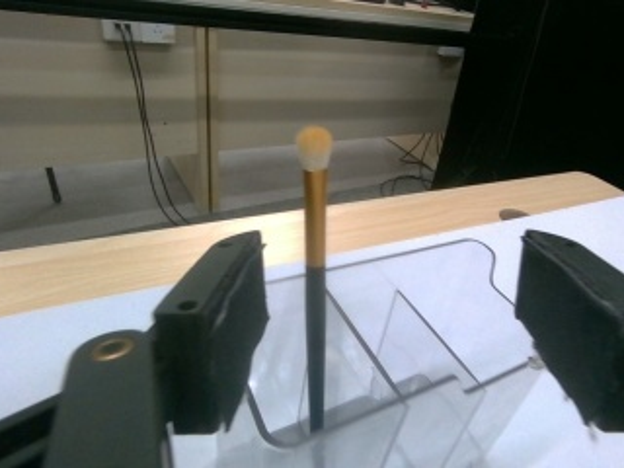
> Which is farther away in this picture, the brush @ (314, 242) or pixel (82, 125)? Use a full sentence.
Of the brush @ (314, 242) and pixel (82, 125), the one with the larger depth is pixel (82, 125).
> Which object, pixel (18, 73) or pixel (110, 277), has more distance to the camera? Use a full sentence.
Of the pair pixel (18, 73) and pixel (110, 277), the one farther out is pixel (18, 73).
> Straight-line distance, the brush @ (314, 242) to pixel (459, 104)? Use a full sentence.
The 3D distance between the brush @ (314, 242) and pixel (459, 104) comes to 134.6 centimetres.
